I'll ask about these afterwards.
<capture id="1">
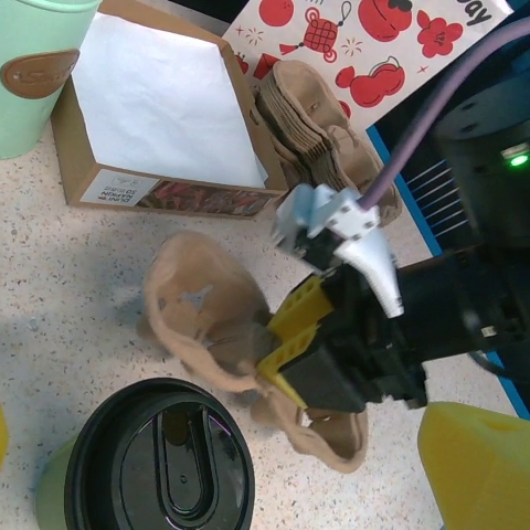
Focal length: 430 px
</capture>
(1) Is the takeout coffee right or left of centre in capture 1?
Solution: left
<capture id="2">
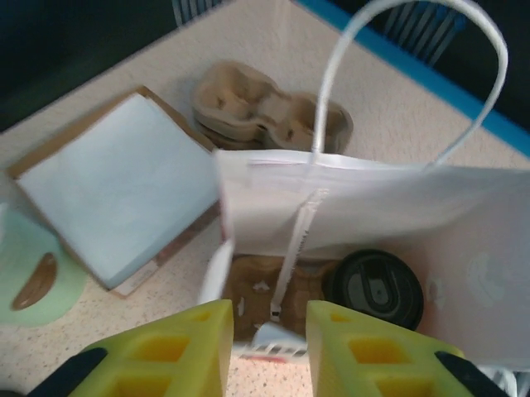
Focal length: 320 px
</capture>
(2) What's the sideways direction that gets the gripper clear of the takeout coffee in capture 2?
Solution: left
